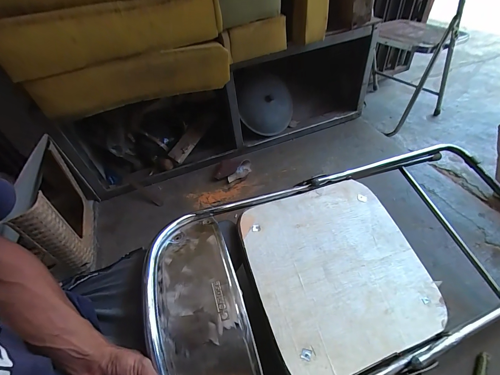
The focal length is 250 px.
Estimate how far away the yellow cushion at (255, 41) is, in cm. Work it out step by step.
Edge pixels: (225, 47), (286, 30)
Physical size ≈ 19.6 cm
Size in pixels = √((286 - 225)² + (47 - 30)²) = 63 px
Distance = focal length × physical size / size in pixels = 250 × 19.6 / 63 = 77.8 cm
